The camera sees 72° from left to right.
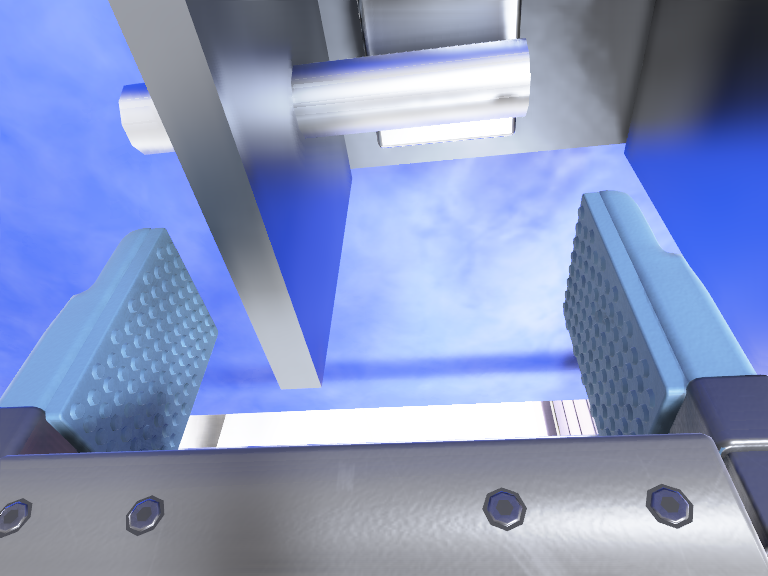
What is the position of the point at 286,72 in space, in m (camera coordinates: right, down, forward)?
(-0.027, -0.060, 0.147)

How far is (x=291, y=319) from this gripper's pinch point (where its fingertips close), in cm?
2.8

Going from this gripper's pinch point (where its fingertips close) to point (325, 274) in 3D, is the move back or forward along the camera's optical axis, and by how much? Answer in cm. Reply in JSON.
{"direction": "forward", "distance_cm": 4.7}

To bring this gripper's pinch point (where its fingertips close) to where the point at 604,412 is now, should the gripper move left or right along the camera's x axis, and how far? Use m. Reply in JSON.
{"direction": "right", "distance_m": 0.046}

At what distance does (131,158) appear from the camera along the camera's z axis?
0.957ft

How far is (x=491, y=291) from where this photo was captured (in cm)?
35.3

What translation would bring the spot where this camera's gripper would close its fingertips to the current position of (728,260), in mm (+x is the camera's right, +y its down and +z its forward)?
(104, -4, 24)

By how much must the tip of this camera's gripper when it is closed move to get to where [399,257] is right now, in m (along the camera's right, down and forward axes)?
(0.012, -0.015, 0.204)

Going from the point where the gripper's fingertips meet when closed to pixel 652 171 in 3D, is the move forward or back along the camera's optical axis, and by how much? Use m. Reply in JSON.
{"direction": "forward", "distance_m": 0.074}

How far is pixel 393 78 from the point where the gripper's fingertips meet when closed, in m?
0.057

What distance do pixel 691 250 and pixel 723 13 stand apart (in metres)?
0.072

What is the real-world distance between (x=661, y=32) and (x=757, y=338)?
0.116m

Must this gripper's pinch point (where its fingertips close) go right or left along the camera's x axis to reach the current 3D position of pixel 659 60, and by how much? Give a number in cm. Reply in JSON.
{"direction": "right", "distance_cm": 10.3}

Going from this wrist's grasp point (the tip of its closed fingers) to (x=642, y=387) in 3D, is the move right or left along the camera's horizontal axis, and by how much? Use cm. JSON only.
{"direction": "right", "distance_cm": 4.4}

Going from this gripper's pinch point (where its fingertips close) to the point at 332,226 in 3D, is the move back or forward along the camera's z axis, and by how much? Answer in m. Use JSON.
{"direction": "forward", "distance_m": 0.064}

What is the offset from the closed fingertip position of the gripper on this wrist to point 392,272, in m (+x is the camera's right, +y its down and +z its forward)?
(0.008, -0.006, 0.213)

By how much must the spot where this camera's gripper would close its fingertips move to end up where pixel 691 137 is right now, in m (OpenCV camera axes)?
(0.103, -0.045, 0.041)

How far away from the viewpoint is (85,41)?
249mm

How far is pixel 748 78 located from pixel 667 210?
0.202 feet

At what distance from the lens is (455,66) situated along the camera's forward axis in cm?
14.6
